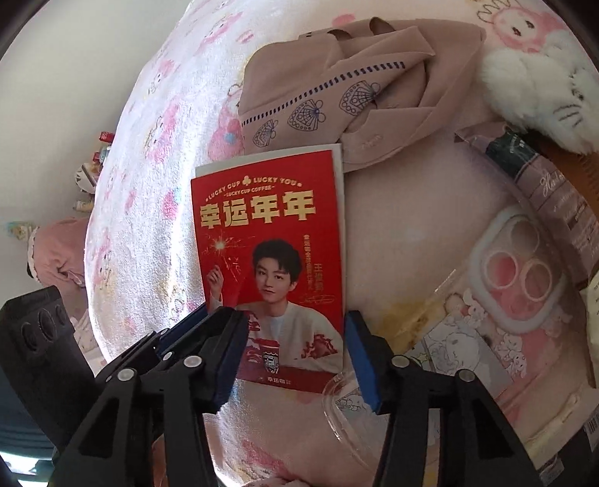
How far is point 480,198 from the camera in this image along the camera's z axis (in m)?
0.078

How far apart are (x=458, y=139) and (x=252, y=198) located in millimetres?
105

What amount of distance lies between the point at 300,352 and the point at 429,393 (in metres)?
0.074

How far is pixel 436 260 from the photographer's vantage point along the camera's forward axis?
0.303 feet

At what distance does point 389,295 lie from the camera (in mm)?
103

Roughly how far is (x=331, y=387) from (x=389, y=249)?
0.264ft

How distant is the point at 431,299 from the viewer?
3.69 inches

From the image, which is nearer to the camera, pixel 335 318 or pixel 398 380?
pixel 398 380

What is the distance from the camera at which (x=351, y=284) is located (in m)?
0.111

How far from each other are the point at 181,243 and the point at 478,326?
0.712 feet

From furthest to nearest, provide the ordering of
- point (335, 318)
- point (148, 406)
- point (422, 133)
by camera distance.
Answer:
1. point (335, 318)
2. point (422, 133)
3. point (148, 406)

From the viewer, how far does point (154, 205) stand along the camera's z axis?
0.220m

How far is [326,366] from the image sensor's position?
114 mm

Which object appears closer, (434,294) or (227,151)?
(434,294)

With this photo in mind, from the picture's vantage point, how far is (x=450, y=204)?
0.284 feet

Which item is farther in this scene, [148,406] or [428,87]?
[428,87]

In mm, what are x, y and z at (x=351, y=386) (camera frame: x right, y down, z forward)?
(28, 75, 107)

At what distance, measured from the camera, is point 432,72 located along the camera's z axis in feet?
0.287

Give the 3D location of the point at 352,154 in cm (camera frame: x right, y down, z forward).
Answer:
(2.5, -4.2, 10.4)

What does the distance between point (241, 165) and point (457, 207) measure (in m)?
0.105

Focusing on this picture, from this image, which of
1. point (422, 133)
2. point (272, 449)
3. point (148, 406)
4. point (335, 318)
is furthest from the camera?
point (272, 449)

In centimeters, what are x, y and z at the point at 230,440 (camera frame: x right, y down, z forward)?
(-6.2, 17.5, 15.1)

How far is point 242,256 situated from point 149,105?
38.6 centimetres
